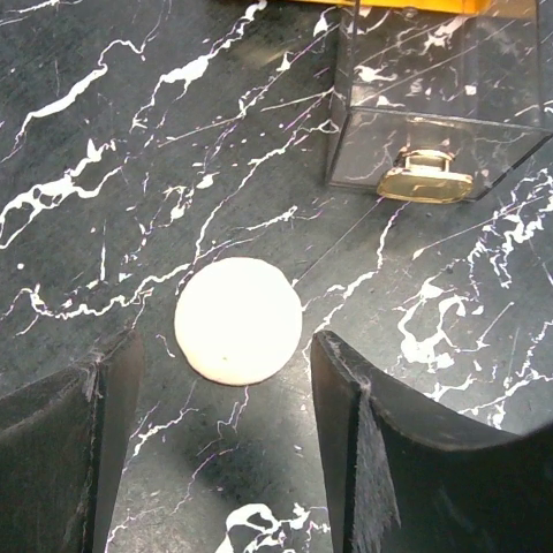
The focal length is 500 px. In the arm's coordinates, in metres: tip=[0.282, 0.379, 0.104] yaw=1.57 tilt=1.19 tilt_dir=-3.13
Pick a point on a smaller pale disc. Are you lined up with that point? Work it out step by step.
Smaller pale disc: at (239, 319)
Going straight down, the gripper lands at: (235, 373)
Gap right in the image ≈ 0.002 m
Gap up in the image ≈ 0.024 m
Image right, in the arm's axes = (cos(yaw), sin(yaw)) = (cos(1.57), sin(1.57)) = (0.001, 1.000)
Image up, in the arm's axes = (-sin(yaw), cos(yaw)) = (-1.000, 0.001)
Move = gap right * image right + gap up * image up = 0.002 * (0.001, 1.000) + 0.024 * (-1.000, 0.001) = (-0.024, 0.002) m
Goal = tip + move = (0.282, 0.379) + (-0.024, 0.002) = (0.258, 0.381) m
Distance to move = sqrt((-0.024)^2 + 0.002^2) = 0.024 m
Lined up (within 0.02 m)? 0.024 >= 0.02, so no
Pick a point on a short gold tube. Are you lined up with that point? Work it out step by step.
Short gold tube: at (422, 177)
Going straight down, the gripper lands at: (235, 373)
Gap right in the image ≈ 0.080 m
Gap up in the image ≈ 0.075 m
Image right, in the arm's axes = (cos(yaw), sin(yaw)) = (cos(1.57), sin(1.57)) = (0.001, 1.000)
Image up, in the arm's axes = (-sin(yaw), cos(yaw)) = (-1.000, 0.001)
Move = gap right * image right + gap up * image up = 0.080 * (0.001, 1.000) + 0.075 * (-1.000, 0.001) = (-0.075, 0.080) m
Goal = tip + move = (0.282, 0.379) + (-0.075, 0.080) = (0.207, 0.459) m
Distance to move = sqrt((-0.075)^2 + 0.080^2) = 0.110 m
Lined up (within 0.02 m)? 0.110 >= 0.02, so no
